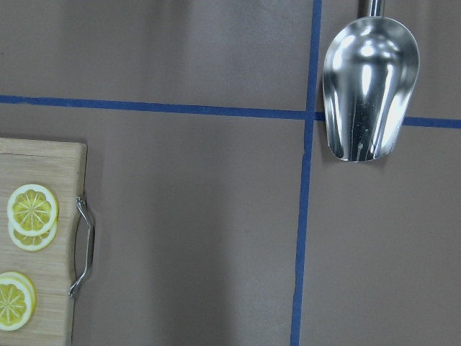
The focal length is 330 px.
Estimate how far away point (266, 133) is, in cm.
38.9
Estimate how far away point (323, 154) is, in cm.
38.4
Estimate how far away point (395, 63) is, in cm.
34.5
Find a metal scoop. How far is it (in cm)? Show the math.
Pixel: (372, 60)
Opposite edges: (341, 158), (387, 18)
Span in pixels = sqrt((387 - 341)^2 + (158 - 18)^2) = 147 px
Physical span ≈ 14.9 cm
Depth = focal length * physical span / span in pixels = 330 * 14.9 / 147 = 33.4 cm
